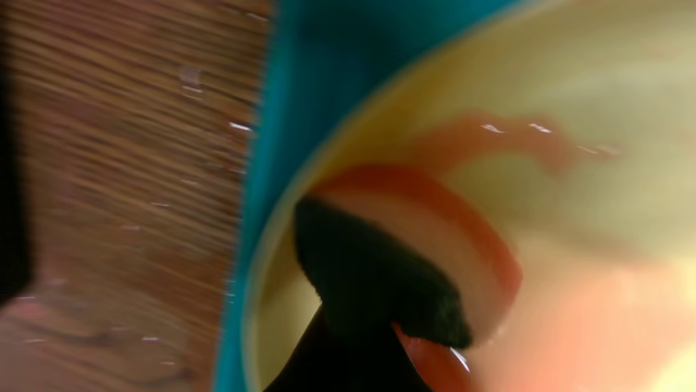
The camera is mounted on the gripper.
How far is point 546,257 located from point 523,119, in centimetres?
3.7 centimetres
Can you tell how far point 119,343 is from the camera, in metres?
0.144 metres
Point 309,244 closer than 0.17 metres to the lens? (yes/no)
Yes
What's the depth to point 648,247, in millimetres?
85 millimetres
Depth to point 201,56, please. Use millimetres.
95 millimetres
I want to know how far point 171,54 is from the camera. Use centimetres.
9.7 centimetres
